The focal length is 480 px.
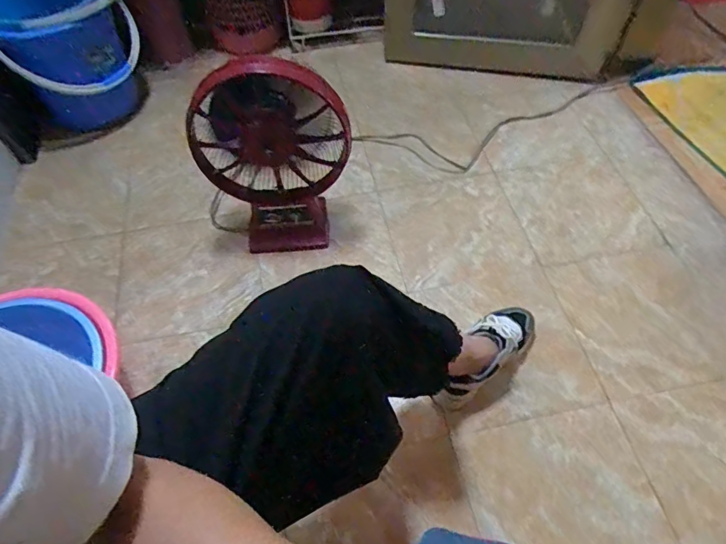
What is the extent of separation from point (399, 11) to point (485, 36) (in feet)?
0.918

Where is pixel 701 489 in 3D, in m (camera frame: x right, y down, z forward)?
(0.540, 0.346, 0.763)

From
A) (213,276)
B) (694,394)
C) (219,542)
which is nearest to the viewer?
(219,542)

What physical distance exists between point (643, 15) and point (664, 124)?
11.44 inches

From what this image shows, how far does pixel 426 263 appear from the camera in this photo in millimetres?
1039

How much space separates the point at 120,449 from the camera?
305 millimetres

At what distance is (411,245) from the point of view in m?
1.063

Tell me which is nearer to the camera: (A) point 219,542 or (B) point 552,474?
(A) point 219,542

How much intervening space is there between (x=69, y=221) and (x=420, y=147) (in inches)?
34.51

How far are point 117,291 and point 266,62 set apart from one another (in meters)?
0.596

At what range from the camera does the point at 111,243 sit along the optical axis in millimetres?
1145

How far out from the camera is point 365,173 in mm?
1159

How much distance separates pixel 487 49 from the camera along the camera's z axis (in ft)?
4.698

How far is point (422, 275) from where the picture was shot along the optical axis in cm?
102.3

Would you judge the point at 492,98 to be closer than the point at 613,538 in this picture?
No

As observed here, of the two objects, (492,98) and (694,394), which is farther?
(492,98)

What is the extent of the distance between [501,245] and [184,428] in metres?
0.773

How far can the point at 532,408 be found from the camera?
85.4cm

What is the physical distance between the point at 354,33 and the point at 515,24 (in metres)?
0.464

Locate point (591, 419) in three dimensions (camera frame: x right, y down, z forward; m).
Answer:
(0.401, 0.260, 0.840)

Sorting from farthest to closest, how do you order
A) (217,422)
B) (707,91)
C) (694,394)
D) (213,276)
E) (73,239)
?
(707,91) > (73,239) > (213,276) > (694,394) > (217,422)

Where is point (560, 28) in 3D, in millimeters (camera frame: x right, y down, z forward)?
(548, -676, 1329)

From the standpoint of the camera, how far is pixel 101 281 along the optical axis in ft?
3.461
